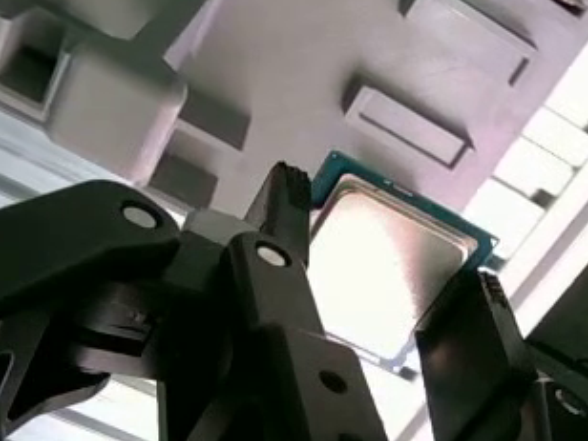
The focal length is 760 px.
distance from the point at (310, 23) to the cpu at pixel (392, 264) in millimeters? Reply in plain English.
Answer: The straight-line distance between the point at (310, 23) and the cpu at pixel (392, 264) is 199 millimetres.
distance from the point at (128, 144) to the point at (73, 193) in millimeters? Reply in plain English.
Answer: The straight-line distance between the point at (128, 144) and the point at (73, 193) is 96 millimetres.
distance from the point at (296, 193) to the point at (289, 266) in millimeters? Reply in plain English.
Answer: The straight-line distance between the point at (296, 193) and the point at (289, 266) is 31 millimetres.
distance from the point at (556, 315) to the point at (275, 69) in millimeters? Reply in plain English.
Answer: The straight-line distance between the point at (556, 315) and the point at (275, 69) is 1185 millimetres.
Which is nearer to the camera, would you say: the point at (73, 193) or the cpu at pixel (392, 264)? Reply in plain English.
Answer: The nearer to the camera, of the point at (73, 193) and the cpu at pixel (392, 264), is the point at (73, 193).
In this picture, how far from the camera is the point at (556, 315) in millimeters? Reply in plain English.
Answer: The point at (556, 315) has a depth from the camera of 1380 millimetres.
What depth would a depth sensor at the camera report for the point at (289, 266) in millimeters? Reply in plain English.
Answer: The picture puts the point at (289, 266) at a depth of 112 millimetres.
